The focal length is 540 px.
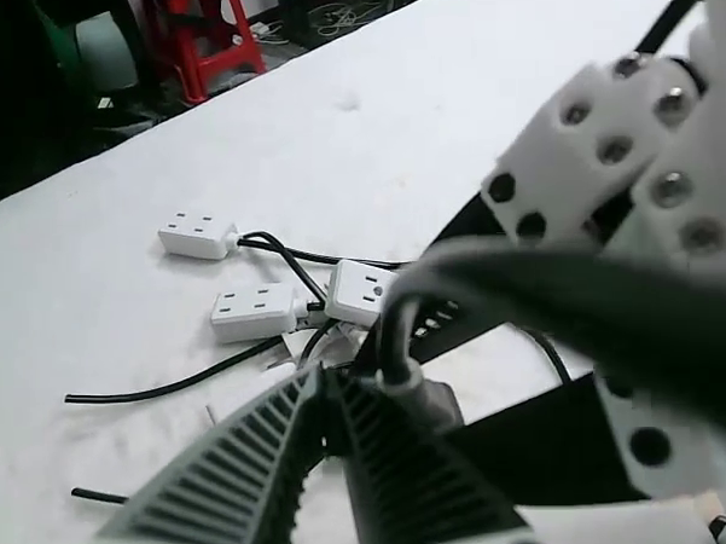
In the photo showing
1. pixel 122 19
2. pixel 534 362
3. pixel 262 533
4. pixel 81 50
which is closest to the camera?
pixel 262 533

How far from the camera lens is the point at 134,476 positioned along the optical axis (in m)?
0.283

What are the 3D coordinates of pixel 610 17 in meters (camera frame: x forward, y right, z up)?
(0.582, 0.263, 0.270)

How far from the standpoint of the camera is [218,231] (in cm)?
38.0

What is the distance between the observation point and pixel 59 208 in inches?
17.73

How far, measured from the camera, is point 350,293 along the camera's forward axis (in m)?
0.297

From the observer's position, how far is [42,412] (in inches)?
12.42

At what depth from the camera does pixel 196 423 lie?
300mm

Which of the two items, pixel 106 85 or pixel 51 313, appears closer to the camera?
pixel 51 313

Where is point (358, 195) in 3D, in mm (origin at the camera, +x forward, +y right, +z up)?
(422, -4, 59)

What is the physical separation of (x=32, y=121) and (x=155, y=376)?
51.7cm

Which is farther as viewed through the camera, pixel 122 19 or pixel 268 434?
pixel 122 19

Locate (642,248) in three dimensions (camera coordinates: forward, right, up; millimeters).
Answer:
(77, 39, 3)

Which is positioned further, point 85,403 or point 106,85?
point 106,85

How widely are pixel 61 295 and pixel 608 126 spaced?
38.7 centimetres

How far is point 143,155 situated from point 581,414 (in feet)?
1.568

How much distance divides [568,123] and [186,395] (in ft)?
0.906

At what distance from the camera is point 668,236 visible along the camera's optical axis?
0.238 ft

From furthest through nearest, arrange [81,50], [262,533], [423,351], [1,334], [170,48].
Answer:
1. [170,48]
2. [81,50]
3. [1,334]
4. [423,351]
5. [262,533]

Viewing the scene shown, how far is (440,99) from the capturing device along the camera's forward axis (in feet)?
1.657

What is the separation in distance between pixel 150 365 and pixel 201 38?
6.824ft

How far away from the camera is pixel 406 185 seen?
1.390 feet

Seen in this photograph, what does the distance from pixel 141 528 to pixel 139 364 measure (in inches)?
10.80
